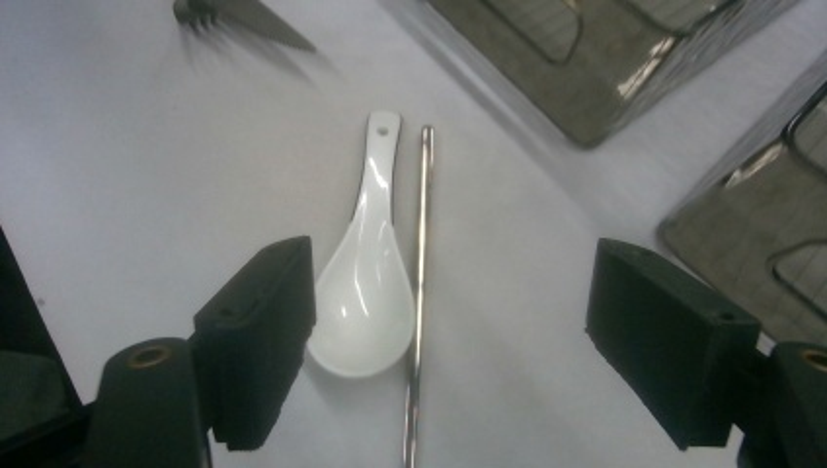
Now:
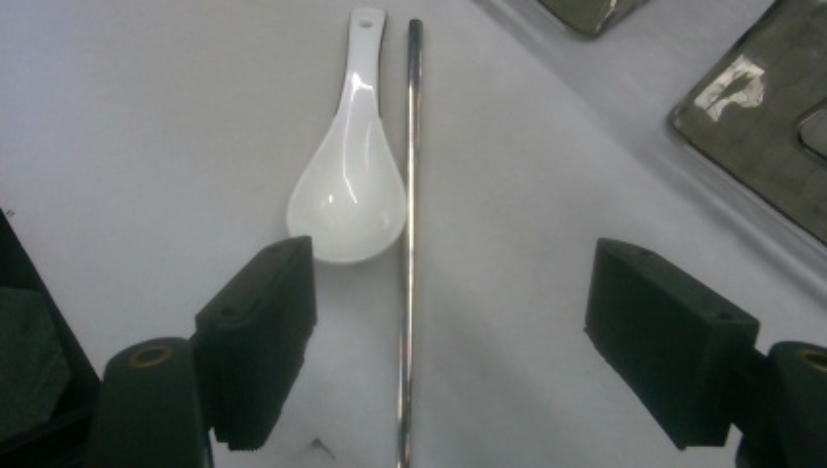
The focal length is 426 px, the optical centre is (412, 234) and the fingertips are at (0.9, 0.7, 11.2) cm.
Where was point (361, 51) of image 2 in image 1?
[378, 159]
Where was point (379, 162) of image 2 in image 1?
[390, 274]
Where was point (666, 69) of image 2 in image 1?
[656, 180]
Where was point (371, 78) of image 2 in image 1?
[386, 187]
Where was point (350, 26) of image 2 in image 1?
[367, 130]
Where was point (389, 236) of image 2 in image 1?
[398, 349]
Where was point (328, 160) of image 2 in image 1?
[343, 267]
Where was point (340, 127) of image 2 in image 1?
[355, 236]
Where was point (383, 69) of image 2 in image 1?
[397, 176]
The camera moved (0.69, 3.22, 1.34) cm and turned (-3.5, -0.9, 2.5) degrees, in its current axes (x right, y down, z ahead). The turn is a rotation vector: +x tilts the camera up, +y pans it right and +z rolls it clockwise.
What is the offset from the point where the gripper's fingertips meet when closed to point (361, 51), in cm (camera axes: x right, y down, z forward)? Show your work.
Match in image 1: (378, 159)
Lens distortion: small
Corrected for the turn = (378, 159) rotated by (3.5, 0.9, -2.5) degrees = (380, 133)
Shift in y = 133 - 51 = 82 px
Pixels from centre = 133 - 234 = -101 px
Depth = (focal length * move down - pixels from centre * move ahead) / shift = (426 * 3.22 - (-101) * 1.34) / 82 = (1371.72 - (-135.34)) / 82 = 1507.06 / 82 = 18.4 cm
Right of the camera = (x - centre x) * depth / focal length = (361 - 412) * 18.4 / 426 = -2.2 cm
Down from the camera = (y - centre y) * depth / focal length = (51 - 234) * 18.4 / 426 = -7.9 cm
From the fingertips = (right, down, depth) - fingertips = (-2.2, -7.9, 18.4) - (0.9, 0.7, 11.2) = (-3.1, -8.6, 7.2) cm
Would closing now pinch that exact spot? no
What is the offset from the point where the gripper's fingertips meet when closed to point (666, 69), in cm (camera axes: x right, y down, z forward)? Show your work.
Match in image 1: (656, 180)
Lens distortion: small
Corrected for the turn = (656, 180) rotated by (3.5, 0.9, -2.5) degrees = (664, 142)
Shift in y = 142 - 69 = 73 px
Pixels from centre = 142 - 234 = -92 px
Depth = (focal length * move down - pixels from centre * move ahead) / shift = (426 * 3.22 - (-92) * 1.34) / 73 = (1371.72 - (-123.28)) / 73 = 1495 / 73 = 20.5 cm
Right of the camera ~ 12.4 cm
Down from the camera ~ -8.0 cm
From the fingertips = (right, down, depth) - fingertips = (12.4, -8.0, 20.5) - (0.9, 0.7, 11.2) = (11.5, -8.7, 9.3) cm
Would closing now pinch that exact spot? no
